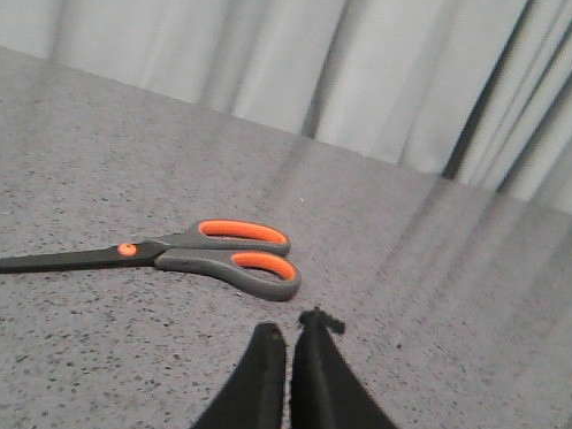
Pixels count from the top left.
<question>Compute the norm of the vector from the scissors at (154, 259) to pixel (387, 235). (Unit: millimetres) Number only.</question>
<answer>246</answer>
<question>Find the distance between pixel (155, 312) and the camera. (Unit: millimetres) Number only.</question>
<answer>296</answer>
<question>What's the depth of pixel (472, 378) in this frame, in millimetres? Number only.</question>
<answer>356</answer>
<question>Quick one: the scissors at (154, 259) or pixel (525, 338), which is farther out from the camera?</question>
<answer>pixel (525, 338)</answer>
<question>Distance of pixel (387, 235) from the lens, in millimetres? Number only.</question>
<answer>511</answer>
<question>Which is nearest the camera out of pixel (9, 297) and pixel (538, 16)?</question>
<answer>pixel (9, 297)</answer>
<question>Please tell me the depth of pixel (106, 415) as seen from the camera. (Unit: millimetres) Number only.</question>
<answer>230</answer>
<question>Measure how far pixel (538, 16) and pixel (106, 415) are from each other. (Unit: millimetres) Number only.</question>
<answer>708</answer>
